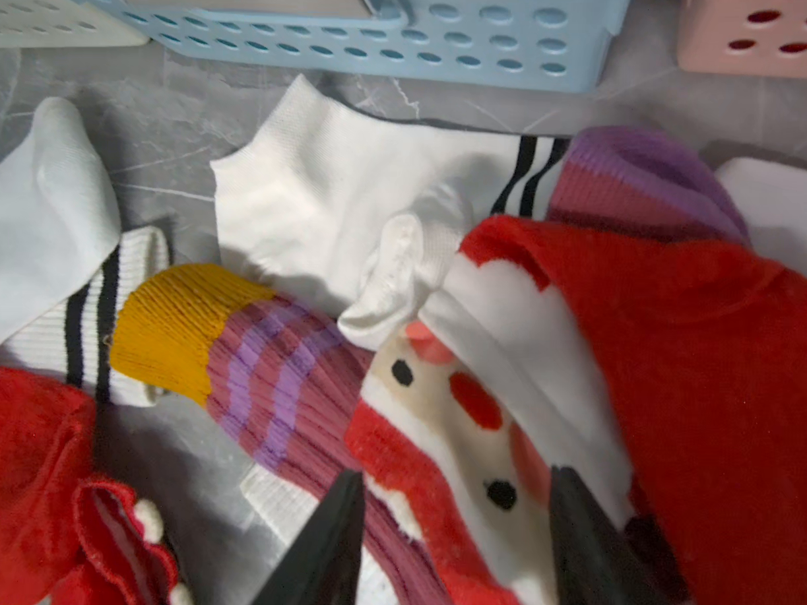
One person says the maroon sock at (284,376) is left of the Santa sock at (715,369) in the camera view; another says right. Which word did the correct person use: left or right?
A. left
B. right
A
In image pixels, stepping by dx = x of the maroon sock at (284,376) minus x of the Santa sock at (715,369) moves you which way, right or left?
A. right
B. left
B
